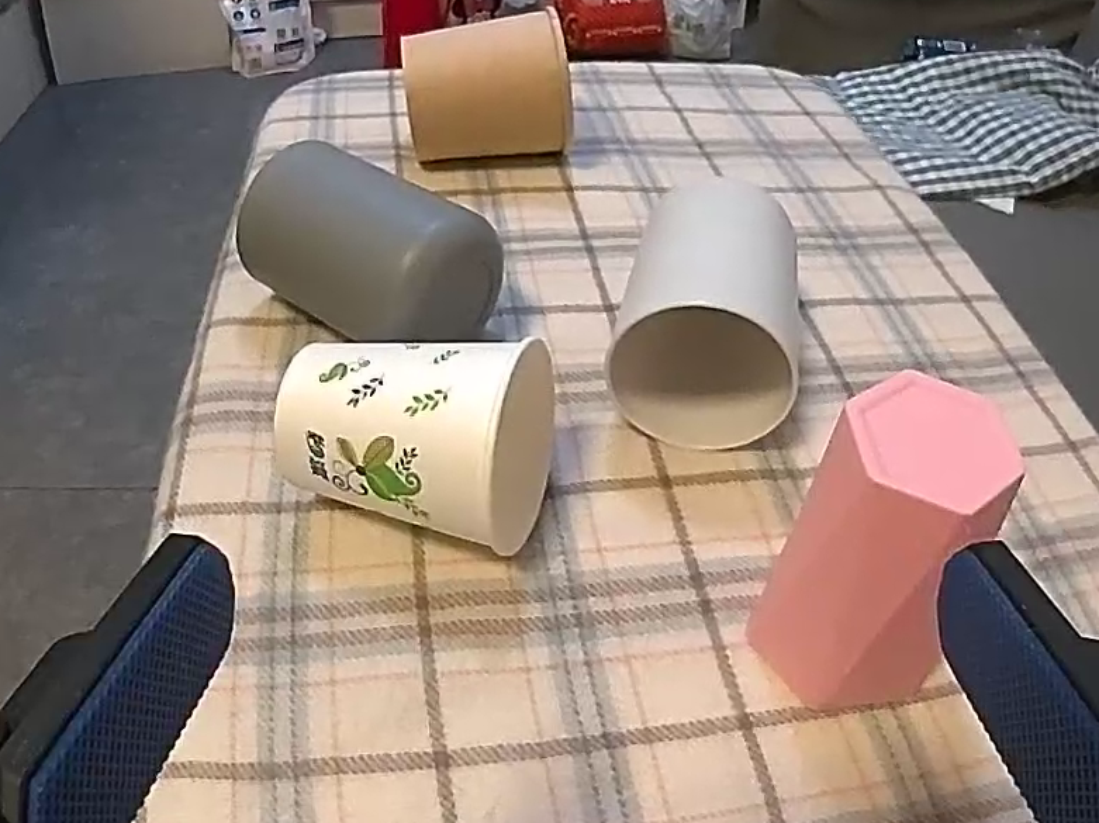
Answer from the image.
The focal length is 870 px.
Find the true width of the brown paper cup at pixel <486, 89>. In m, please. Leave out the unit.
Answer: 0.087
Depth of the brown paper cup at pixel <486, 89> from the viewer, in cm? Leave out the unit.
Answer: 45.0
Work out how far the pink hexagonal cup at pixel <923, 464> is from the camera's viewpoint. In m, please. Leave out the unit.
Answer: 0.206
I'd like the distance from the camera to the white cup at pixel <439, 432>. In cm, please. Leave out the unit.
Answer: 25.4
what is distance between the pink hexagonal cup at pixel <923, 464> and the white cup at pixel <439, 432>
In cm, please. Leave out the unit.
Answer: 13.8
